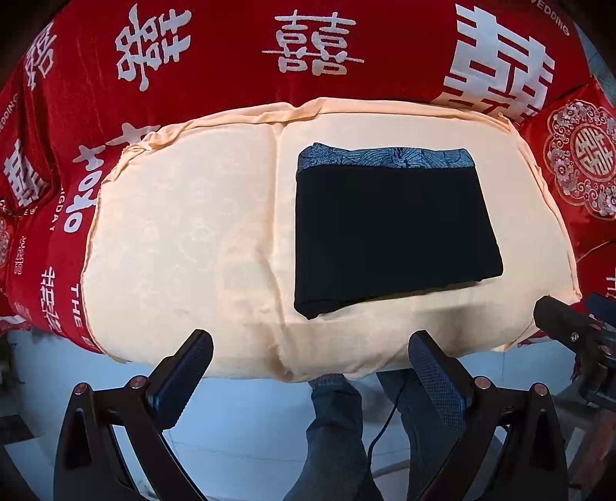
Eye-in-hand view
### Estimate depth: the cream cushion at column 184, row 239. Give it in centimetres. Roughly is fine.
35 cm.

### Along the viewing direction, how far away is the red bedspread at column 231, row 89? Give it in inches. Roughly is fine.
15 in.

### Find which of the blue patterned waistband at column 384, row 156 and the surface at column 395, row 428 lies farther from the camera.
The surface at column 395, row 428.

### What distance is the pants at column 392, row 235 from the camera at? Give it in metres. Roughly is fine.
0.27 m.

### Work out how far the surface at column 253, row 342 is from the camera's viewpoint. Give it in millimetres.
319 mm.

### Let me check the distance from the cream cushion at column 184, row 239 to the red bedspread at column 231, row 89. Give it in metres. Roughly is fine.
0.32 m.

